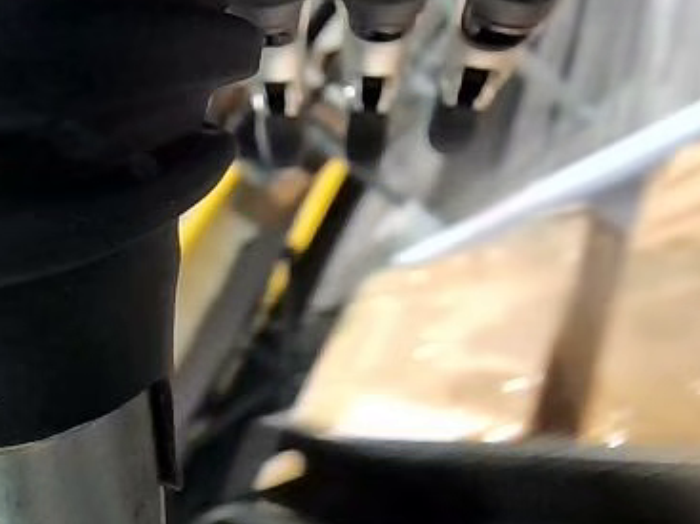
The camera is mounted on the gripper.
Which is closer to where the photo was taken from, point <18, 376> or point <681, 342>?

point <18, 376>

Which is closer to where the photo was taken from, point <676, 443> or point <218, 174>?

point <218, 174>

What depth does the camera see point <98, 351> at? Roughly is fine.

0.06 m

